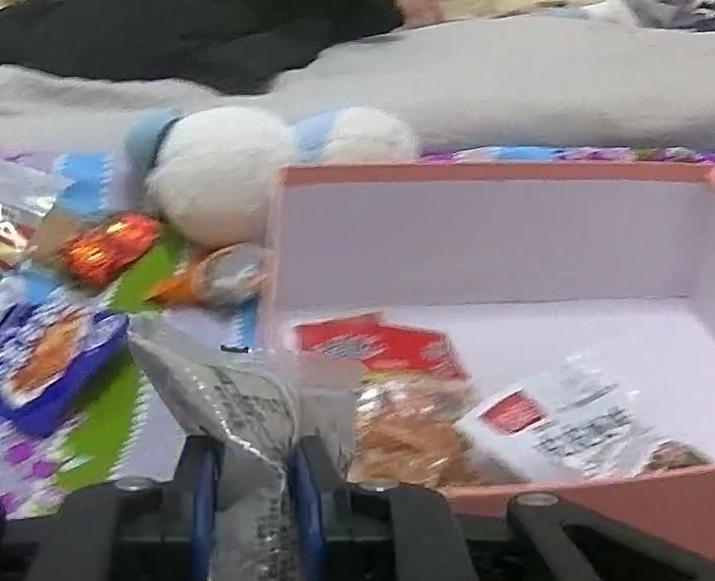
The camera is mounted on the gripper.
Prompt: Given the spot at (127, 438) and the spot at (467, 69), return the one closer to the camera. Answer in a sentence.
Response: Comparing the spot at (127, 438) and the spot at (467, 69), the smaller distance from the camera belongs to the spot at (127, 438).

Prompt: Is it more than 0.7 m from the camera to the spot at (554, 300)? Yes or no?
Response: no

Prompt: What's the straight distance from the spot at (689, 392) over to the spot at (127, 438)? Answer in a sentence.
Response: As the crow flies, the spot at (689, 392) to the spot at (127, 438) is 0.38 m.

